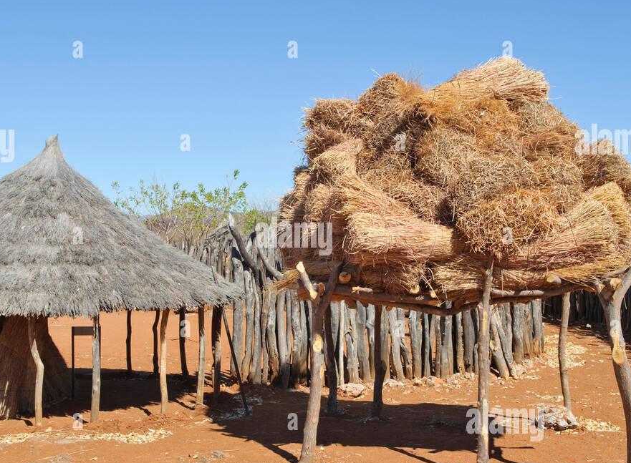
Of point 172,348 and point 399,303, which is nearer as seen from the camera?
point 399,303

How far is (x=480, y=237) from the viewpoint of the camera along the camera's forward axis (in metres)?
6.01

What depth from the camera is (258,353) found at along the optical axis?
37.4ft

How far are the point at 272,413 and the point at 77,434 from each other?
2801 mm

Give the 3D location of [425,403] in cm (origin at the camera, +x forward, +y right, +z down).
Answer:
(1025, 169, 264)

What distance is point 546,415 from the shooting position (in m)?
8.30

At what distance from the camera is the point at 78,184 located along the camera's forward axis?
1041 cm

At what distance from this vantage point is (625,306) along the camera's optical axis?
15857 mm

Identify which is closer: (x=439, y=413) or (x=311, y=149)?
(x=311, y=149)

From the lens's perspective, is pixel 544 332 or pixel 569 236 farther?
pixel 544 332

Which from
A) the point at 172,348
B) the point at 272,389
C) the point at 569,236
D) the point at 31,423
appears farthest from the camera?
the point at 172,348

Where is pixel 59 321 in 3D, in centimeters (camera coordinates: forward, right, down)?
(1849, -718, 252)

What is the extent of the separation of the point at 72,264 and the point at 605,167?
6.55 m

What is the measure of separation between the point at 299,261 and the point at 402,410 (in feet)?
11.4

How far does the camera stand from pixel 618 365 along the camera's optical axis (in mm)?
5918

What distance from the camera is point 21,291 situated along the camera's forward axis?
8.25 m

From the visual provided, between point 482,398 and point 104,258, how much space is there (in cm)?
544

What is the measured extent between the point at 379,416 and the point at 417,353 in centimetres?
269

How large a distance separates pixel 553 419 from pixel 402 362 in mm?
3603

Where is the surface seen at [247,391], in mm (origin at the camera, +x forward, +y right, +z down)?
(11137, -1144, 2685)

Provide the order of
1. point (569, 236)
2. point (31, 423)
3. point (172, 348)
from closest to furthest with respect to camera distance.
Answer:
1. point (569, 236)
2. point (31, 423)
3. point (172, 348)

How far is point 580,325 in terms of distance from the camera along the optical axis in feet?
55.2

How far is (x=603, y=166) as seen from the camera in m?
6.80
